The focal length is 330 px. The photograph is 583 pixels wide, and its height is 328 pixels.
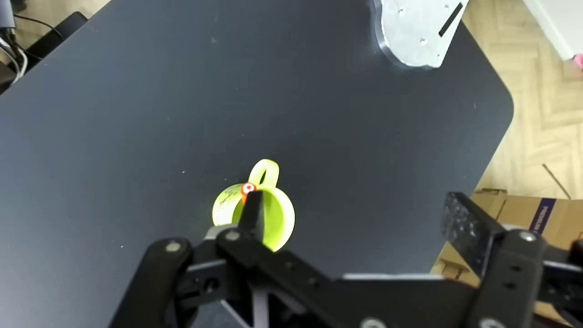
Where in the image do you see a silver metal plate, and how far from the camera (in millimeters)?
(414, 34), 622 millimeters

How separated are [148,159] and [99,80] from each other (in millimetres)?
114

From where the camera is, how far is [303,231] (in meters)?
0.541

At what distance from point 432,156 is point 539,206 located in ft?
4.025

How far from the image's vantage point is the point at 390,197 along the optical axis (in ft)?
2.032

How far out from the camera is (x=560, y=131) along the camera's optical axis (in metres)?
2.186

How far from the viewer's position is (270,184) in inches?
16.69

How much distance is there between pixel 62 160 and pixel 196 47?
0.225 metres

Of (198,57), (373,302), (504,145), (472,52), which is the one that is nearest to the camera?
(373,302)

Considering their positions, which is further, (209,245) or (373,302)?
(209,245)

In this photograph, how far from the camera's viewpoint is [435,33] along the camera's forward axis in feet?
2.115

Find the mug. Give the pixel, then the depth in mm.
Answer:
(279, 213), 429 mm

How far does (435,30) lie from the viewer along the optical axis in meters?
0.645

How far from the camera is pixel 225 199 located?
1.437 feet

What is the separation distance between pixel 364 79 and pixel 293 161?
0.205m

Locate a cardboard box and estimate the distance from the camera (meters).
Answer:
(521, 211), 1.570 meters

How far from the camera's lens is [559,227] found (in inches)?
54.88

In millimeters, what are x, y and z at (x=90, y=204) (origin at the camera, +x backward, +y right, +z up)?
(-415, -252, -48)

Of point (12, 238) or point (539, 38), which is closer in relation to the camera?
point (12, 238)

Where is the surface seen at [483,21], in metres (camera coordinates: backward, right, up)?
(-1.883, 1.067, 0.815)
